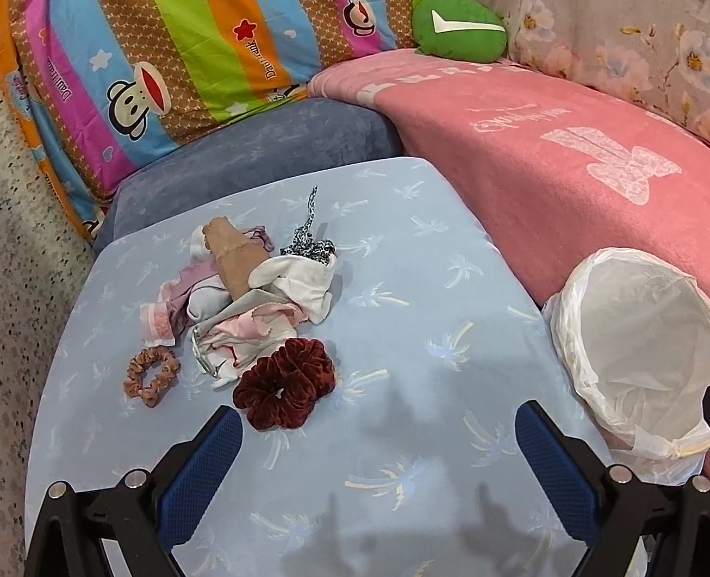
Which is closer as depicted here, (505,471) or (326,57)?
(505,471)

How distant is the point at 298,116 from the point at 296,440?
2.781ft

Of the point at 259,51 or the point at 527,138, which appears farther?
the point at 259,51

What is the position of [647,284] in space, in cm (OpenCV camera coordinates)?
(36.0, -1.2, 29.6)

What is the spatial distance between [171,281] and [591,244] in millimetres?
562

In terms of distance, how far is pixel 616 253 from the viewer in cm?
29.5

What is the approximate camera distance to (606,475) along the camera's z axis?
0.183ft

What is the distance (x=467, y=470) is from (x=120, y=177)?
1.07 meters

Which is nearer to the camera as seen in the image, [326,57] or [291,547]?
[291,547]

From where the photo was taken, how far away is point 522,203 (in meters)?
0.47

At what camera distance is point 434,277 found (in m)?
0.34

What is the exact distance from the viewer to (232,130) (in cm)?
86.6

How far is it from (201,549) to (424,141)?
0.73 meters

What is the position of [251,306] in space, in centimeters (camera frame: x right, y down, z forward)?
(-8.7, 1.5, 27.3)

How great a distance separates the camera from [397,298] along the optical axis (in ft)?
1.07

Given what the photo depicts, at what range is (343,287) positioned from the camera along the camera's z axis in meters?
0.35

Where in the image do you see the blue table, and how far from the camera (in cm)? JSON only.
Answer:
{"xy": [399, 291], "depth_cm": 33.1}

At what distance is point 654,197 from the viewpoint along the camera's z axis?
1.057 feet
